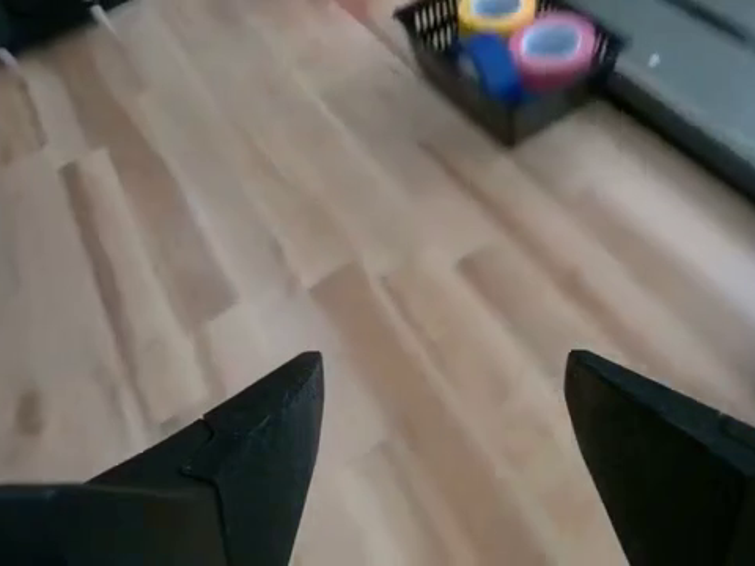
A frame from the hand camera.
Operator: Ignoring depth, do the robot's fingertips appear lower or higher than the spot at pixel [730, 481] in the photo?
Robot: Higher
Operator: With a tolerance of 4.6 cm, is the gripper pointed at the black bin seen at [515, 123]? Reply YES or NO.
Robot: NO
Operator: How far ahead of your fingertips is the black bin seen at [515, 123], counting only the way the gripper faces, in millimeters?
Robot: About 278 mm
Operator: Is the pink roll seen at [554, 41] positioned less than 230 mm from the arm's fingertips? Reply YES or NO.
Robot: NO
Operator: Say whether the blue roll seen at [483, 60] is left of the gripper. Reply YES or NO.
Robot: NO
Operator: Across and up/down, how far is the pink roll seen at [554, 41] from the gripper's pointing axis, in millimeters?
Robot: Right: 100 mm / up: 91 mm
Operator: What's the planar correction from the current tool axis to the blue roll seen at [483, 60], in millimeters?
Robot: Right: 45 mm / up: 77 mm
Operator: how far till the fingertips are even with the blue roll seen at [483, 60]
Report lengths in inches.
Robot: About 11.7 in
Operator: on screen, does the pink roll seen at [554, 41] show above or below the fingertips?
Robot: Above
